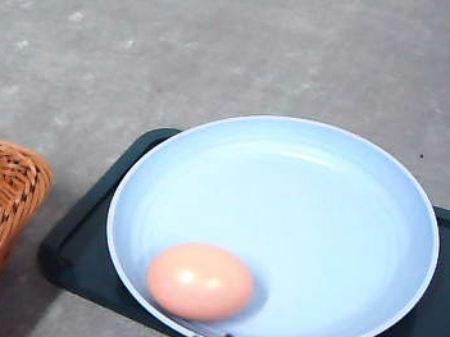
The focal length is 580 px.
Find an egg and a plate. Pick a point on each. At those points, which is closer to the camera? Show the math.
Egg: pixel (196, 279), depth ≈ 30.3 cm
Plate: pixel (331, 224), depth ≈ 37.6 cm
Depths: 30.3 < 37.6
Closer to the camera: egg
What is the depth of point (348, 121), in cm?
47.4
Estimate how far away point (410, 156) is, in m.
0.441
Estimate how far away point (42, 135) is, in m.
0.464
